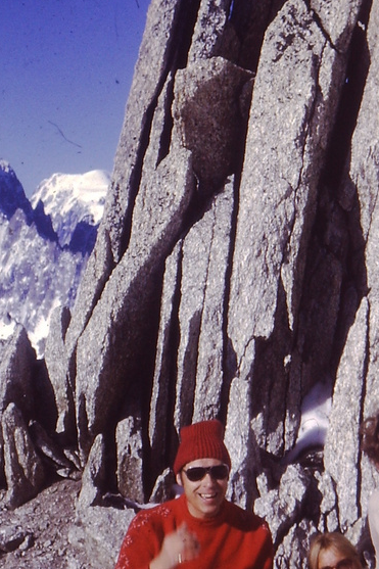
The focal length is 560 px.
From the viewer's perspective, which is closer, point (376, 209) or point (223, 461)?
point (223, 461)

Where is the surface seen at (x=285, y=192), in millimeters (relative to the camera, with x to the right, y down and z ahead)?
(1876, -1764, 10795)

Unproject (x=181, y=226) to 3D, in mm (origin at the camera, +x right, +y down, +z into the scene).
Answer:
(-137, -1224, 12156)

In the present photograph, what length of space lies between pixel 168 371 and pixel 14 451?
379 centimetres

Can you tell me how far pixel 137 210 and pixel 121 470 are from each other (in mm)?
5716

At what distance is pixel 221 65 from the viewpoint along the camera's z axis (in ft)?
38.9

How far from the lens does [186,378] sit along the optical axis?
10.9 meters

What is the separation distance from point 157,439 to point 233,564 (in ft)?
18.5

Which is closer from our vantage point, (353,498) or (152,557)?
(152,557)

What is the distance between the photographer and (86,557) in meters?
9.51

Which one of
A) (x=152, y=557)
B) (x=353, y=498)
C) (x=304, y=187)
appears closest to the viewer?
(x=152, y=557)

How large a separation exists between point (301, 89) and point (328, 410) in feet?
20.7

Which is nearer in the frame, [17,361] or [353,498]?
[353,498]

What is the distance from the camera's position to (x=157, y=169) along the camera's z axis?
12.9 meters

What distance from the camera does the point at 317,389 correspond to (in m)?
11.0

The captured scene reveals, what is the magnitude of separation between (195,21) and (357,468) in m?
11.1

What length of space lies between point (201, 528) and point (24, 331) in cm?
926

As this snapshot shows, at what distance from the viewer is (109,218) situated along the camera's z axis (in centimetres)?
1374

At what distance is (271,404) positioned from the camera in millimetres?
10735

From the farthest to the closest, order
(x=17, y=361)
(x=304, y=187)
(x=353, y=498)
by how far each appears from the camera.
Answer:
(x=17, y=361), (x=304, y=187), (x=353, y=498)

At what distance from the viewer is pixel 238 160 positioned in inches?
491

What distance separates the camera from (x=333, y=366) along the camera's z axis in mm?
11193

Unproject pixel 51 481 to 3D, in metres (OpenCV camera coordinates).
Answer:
(-2.90, 4.22, 12.15)
